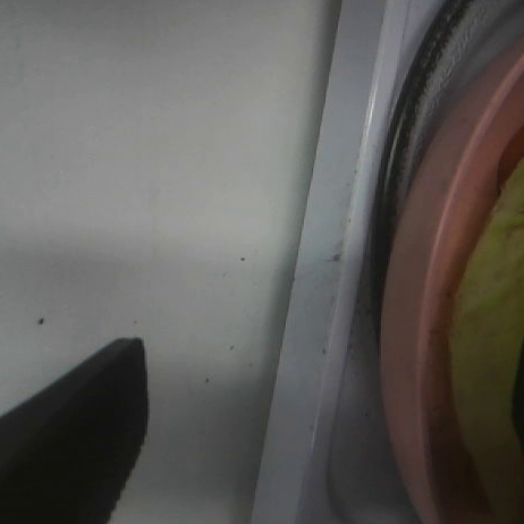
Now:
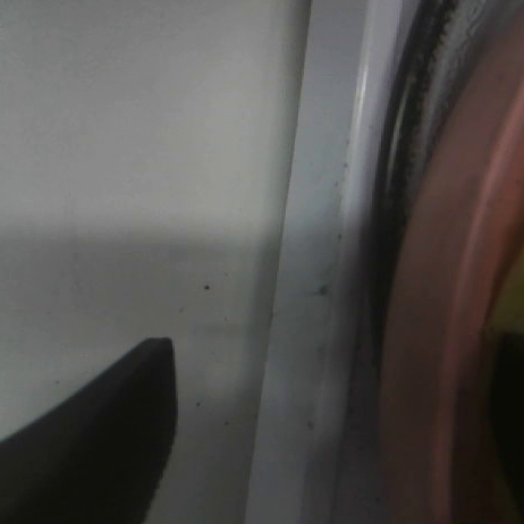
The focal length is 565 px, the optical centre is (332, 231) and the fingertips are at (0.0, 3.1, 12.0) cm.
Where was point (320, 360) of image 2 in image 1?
[332, 305]
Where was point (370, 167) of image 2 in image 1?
[373, 175]
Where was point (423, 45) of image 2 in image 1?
[412, 94]
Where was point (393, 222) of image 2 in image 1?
[388, 212]
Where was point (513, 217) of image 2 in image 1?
[473, 212]
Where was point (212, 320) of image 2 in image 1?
[245, 284]
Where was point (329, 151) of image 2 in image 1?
[343, 160]
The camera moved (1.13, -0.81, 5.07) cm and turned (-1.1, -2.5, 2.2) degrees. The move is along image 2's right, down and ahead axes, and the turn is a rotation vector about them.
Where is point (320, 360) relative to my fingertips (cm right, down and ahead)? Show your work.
Match in image 1: (332, 305)
Lens distortion: small
Without the rotation = (332, 305) rotated by (1.1, 2.5, -2.2) degrees = (359, 294)
Shift in y = 294 - 360 = -66 px
Pixels from centre = 294 - 231 = 63 px
Depth = (focal length * move down - pixels from centre * move ahead) / shift = (565 * (-0.81) - 63 * 5.07) / (-66) = (-457.65 - 319.41) / (-66) = -777.06 / (-66) = 11.8 cm
Right of the camera = (x - centre x) * depth / focal length = (320 - 332) * 11.8 / 565 = -0.3 cm
Down from the camera = (y - centre y) * depth / focal length = (360 - 231) * 11.8 / 565 = 2.7 cm
Offset = (right, down, depth) - fingertips = (-0.3, 2.7, 11.8) - (0.0, 3.1, 12.0) = (-0.3, -0.4, -0.2) cm
Is that point where the fingertips would close? yes
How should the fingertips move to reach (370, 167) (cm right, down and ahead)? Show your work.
Match in image 1: (373, 175)
Lens distortion: small
Without the rotation = (373, 175) rotated by (1.1, 2.5, -2.2) degrees = (396, 162)
Shift in x = 396 - 370 = 26 px
Pixels from centre = 396 - 332 = 64 px
Depth = (focal length * move right - pixels from centre * move ahead) / shift = (565 * 1.13 - 64 * 5.07) / 26 = (638.45 - 324.48) / 26 = 313.97 / 26 = 12.1 cm
Right of the camera = (x - centre x) * depth / focal length = (370 - 332) * 12.1 / 565 = 0.8 cm
Down from the camera = (y - centre y) * depth / focal length = (167 - 231) * 12.1 / 565 = -1.4 cm
Offset = (right, down, depth) - fingertips = (0.8, -1.4, 12.1) - (0.0, 3.1, 12.0) = (0.8, -4.5, 0.1) cm
Is that point where the fingertips would close? no
